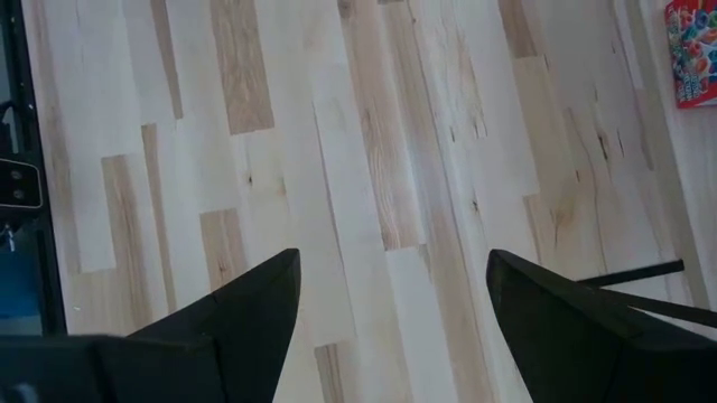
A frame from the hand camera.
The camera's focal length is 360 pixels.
**Question:** As viewed from the wrist camera, by how much is the red box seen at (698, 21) above or below the gripper's line (centimetres)? Digits only. Positive means down.
**Answer:** -8.4

**Question:** Would the gripper still be short of the red box after advancing 10 cm in the direction it points? (yes/no)
**Answer:** Yes

**Question:** is the red box on the gripper's right side
(yes/no)
**Answer:** Yes

